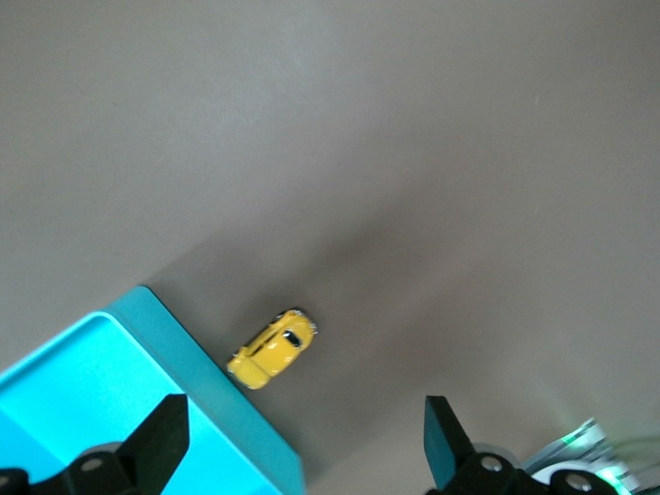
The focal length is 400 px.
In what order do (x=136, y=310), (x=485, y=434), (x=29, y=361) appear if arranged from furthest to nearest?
(x=485, y=434), (x=29, y=361), (x=136, y=310)

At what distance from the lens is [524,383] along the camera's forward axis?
522 mm

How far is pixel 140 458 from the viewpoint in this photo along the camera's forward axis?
0.114 meters

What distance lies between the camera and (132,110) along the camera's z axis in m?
0.384

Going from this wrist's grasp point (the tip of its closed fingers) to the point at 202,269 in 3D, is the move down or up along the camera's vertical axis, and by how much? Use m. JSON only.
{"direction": "up", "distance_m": 0.043}

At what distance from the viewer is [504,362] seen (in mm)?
509

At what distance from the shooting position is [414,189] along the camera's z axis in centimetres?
43.7

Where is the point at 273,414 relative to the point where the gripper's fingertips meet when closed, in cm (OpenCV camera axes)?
(-6.3, 13.7, 32.5)

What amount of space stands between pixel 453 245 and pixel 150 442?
0.397 metres

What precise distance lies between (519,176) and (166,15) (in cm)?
39.6

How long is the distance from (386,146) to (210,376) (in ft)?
1.009

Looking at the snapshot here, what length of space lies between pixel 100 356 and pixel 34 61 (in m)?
0.301

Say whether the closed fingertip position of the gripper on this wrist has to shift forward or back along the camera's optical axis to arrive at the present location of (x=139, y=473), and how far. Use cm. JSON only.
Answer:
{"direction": "back", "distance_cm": 5.0}

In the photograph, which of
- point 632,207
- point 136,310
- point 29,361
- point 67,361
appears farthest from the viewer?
point 632,207

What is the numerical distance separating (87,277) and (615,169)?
0.601 meters

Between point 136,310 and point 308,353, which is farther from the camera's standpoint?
point 308,353

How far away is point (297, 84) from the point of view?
39.6 centimetres

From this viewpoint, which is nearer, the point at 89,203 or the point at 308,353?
the point at 89,203

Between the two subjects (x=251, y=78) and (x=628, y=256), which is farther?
(x=628, y=256)

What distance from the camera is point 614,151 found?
0.454m

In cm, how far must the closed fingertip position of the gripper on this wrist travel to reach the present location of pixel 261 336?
29.4

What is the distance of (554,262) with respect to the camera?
0.481 metres

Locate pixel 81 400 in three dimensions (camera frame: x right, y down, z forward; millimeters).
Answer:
(-286, 169, 451)

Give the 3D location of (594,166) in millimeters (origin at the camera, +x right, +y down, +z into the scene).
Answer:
(301, -98, 456)

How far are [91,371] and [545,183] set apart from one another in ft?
1.821

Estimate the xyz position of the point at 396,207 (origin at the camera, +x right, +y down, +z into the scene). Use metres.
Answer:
(0.070, -0.049, 0.440)

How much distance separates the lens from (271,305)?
453 mm
